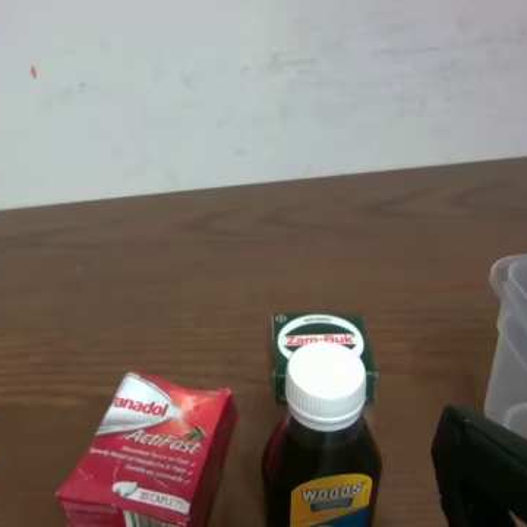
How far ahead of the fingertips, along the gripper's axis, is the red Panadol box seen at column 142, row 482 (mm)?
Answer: 93
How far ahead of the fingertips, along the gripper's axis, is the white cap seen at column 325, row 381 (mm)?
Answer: 70
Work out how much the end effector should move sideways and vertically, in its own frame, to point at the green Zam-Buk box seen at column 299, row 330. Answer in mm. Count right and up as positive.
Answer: 71, -113
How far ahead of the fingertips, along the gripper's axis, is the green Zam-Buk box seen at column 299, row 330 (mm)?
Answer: 204
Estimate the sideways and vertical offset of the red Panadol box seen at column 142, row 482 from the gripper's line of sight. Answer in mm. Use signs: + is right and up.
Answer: -26, -128
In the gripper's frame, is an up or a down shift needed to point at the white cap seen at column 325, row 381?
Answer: down
